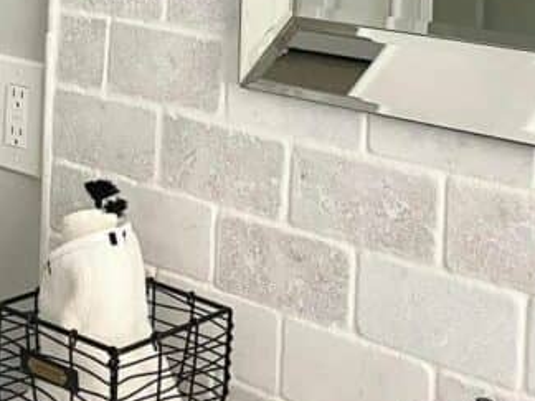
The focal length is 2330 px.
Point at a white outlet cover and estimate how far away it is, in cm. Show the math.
Pixel: (18, 114)
Edges: (18, 60), (20, 175)
Size in pixels = √((20 - 18)² + (175 - 60)²) = 115 px
True size ≈ 11.8 cm
Distance from the camera = focal length × true size / size in pixels = 2330 × 11.8 / 115 = 239.1 cm
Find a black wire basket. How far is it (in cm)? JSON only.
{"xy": [114, 380], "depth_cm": 202.2}
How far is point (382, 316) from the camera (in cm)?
206.6
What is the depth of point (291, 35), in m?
2.106
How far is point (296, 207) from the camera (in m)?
2.125
